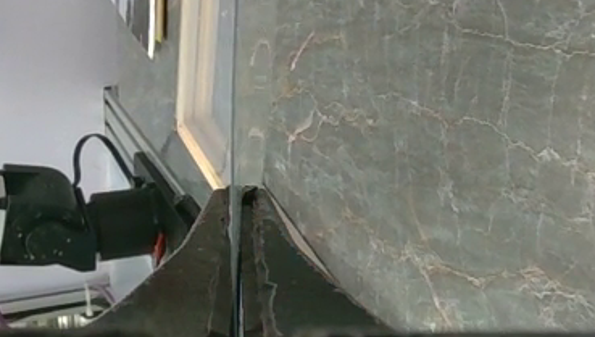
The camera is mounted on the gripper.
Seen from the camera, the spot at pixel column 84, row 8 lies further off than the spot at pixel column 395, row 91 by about 56.9 centimetres.
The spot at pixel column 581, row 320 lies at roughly 21.3 centimetres from the camera.
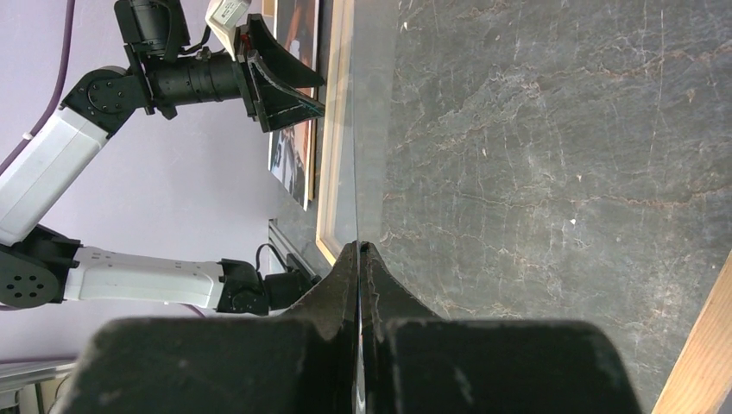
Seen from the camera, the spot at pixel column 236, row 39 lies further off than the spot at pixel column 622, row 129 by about 24.7 centimetres.
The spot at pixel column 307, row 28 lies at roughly 57.9 centimetres from the camera.
